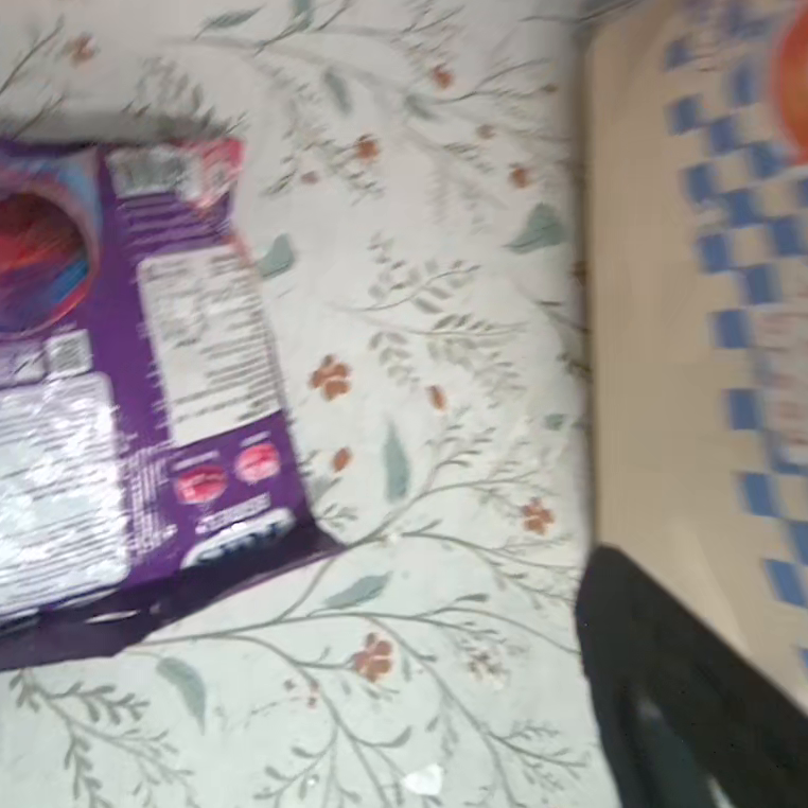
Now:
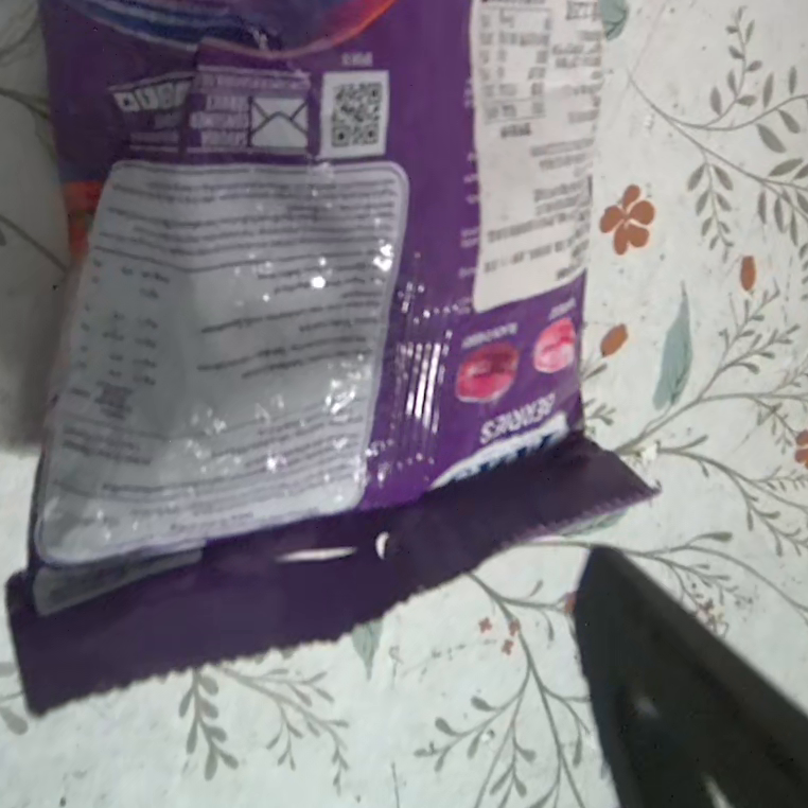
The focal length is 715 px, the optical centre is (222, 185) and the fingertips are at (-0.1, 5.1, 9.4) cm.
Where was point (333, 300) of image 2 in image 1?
[80, 452]
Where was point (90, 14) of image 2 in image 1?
out of view
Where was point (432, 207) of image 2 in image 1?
[128, 393]
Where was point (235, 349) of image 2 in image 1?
[25, 485]
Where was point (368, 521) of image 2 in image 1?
[146, 592]
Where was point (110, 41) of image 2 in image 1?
out of view
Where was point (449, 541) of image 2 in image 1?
[194, 590]
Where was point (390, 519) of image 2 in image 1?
[165, 591]
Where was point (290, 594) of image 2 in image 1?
[90, 636]
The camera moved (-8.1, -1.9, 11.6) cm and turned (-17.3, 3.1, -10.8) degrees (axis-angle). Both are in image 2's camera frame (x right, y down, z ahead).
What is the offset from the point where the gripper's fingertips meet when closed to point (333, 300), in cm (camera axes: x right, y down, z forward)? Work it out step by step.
In image 1: (80, 452)
Lens distortion: small
Without the rotation = (80, 452) rotated by (17.3, -3.1, 10.8) degrees = (23, 195)
Parallax in x = 23 − 333 = -310 px
Pixels from centre = 23 − 222 = -199 px
Depth = (focal length × move right − pixels from centre × move ahead) ÷ parallax = (715 × (-8.1) − (-199) × 11.6) ÷ (-310) = (-5791.5 − (-2308.4)) ÷ (-310) = -3483.1 ÷ (-310) = 11.2 cm
Right of the camera = (x − centre x) × depth ÷ focal length = (333 − 222) × 11.2 ÷ 715 = 1.7 cm
Down from the camera = (y − centre y) × depth ÷ focal length = (300 − 185) × 11.2 ÷ 715 = 1.8 cm
Offset = (right, down, depth) − fingertips = (1.7, 1.8, 11.2) − (-0.1, 5.1, 9.4) = (1.8, -3.3, 1.8) cm
Would closing now pinch that exact spot? no
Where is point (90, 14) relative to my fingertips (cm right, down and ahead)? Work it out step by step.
In image 1: out of view, so can't triangulate
Depth by eye ≈ 10.6 cm
Right of the camera = (x − centre x) × depth ÷ focal length = (90 − 222) × 10.6 ÷ 715 = -2.0 cm
Down from the camera = (y − centre y) × depth ÷ focal length = (14 − 185) × 10.6 ÷ 715 = -2.5 cm
Offset = (right, down, depth) − fingertips = (-2.0, -2.5, 10.6) − (-0.1, 5.1, 9.4) = (-1.9, -7.6, 1.2) cm
Would closing now pinch that exact spot? no
